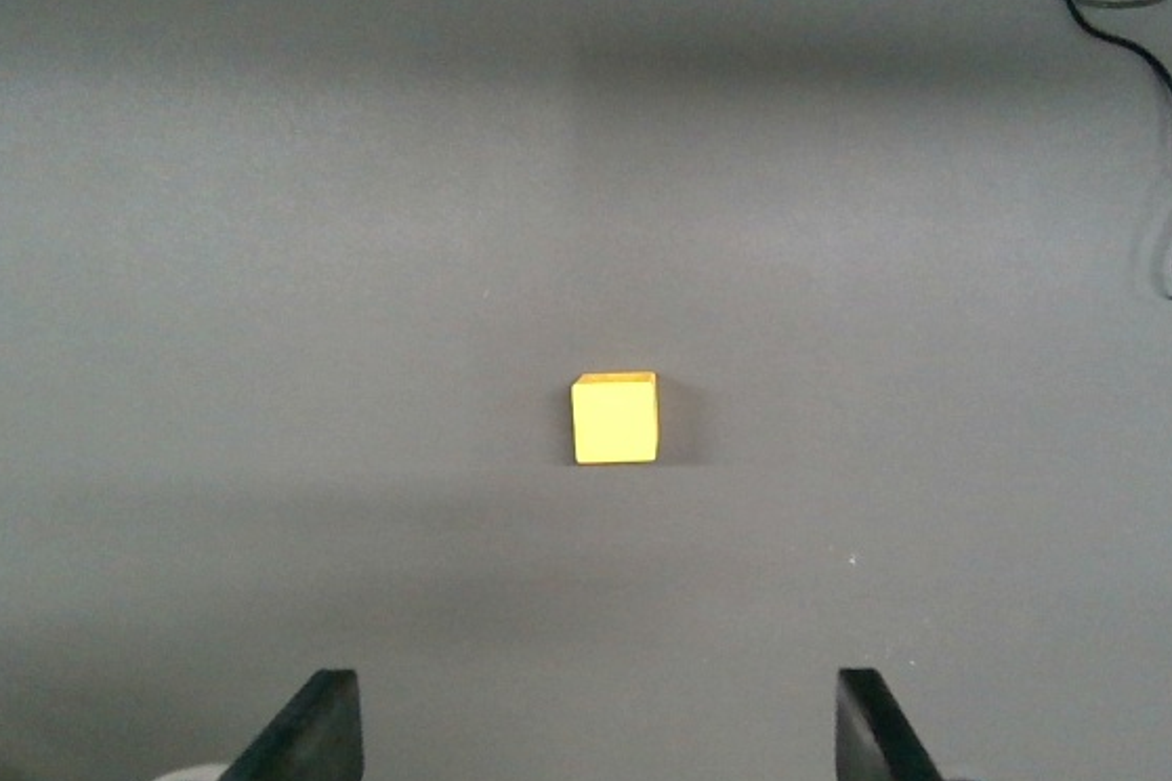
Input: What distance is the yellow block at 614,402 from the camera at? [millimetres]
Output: 501 mm
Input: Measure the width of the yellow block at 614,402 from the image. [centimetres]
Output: 5.1 cm
